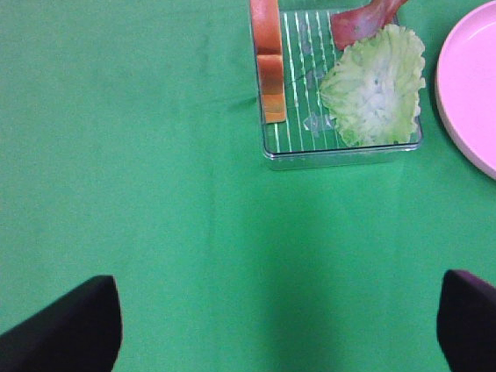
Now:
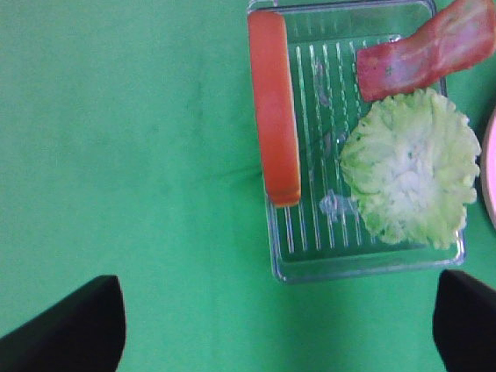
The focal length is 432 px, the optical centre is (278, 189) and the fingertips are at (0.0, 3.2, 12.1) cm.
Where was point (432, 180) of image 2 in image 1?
[394, 93]
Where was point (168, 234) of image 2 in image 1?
[176, 144]
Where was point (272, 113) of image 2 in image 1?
out of view
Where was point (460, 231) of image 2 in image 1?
[416, 116]
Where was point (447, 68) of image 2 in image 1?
[396, 5]
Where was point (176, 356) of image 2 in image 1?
[177, 239]
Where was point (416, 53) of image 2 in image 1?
[376, 11]
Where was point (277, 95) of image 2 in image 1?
out of view
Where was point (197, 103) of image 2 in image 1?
[204, 50]
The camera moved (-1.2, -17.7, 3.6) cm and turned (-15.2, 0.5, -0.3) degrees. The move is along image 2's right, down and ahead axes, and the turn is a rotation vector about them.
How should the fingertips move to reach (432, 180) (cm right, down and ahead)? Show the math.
Match in image 1: (394, 93)
Lens distortion: small
Without the rotation = (394, 93) rotated by (15.2, -0.5, 0.3) degrees = (402, -37)
Shift in y = -37 - 180 = -217 px
Pixels from centre = -37 - 189 = -226 px
Depth = (focal length * move down - pixels from centre * move ahead) / shift = (432 * (-17.7) - (-226) * 3.6) / (-217) = (-7646.4 - (-813.6)) / (-217) = -6832.8 / (-217) = 31.5 cm
Right of the camera = (x - centre x) * depth / focal length = (432 - 278) * 31.5 / 432 = 11.2 cm
Down from the camera = (y - centre y) * depth / focal length = (180 - 189) * 31.5 / 432 = -0.7 cm
Offset = (right, down, depth) - fingertips = (11.2, -0.7, 31.5) - (0.0, 3.2, 12.1) = (11.2, -3.9, 19.4) cm
Between the fingers? no
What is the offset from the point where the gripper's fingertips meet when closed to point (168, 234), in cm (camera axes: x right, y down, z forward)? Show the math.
Match in image 1: (176, 144)
Lens distortion: small
Without the rotation = (176, 144) rotated by (15.2, -0.5, 0.3) degrees = (166, 21)
Shift in y = 21 - 234 = -213 px
Pixels from centre = 21 - 189 = -168 px
Depth = (focal length * move down - pixels from centre * move ahead) / shift = (432 * (-17.7) - (-168) * 3.6) / (-213) = (-7646.4 - (-604.8)) / (-213) = -7041.6 / (-213) = 33.1 cm
Right of the camera = (x - centre x) * depth / focal length = (168 - 278) * 33.1 / 432 = -8.4 cm
Down from the camera = (y - centre y) * depth / focal length = (234 - 189) * 33.1 / 432 = 3.4 cm
Offset = (right, down, depth) - fingertips = (-8.4, 3.4, 33.1) - (0.0, 3.2, 12.1) = (-8.4, 0.2, 21.0) cm
Between the fingers? no
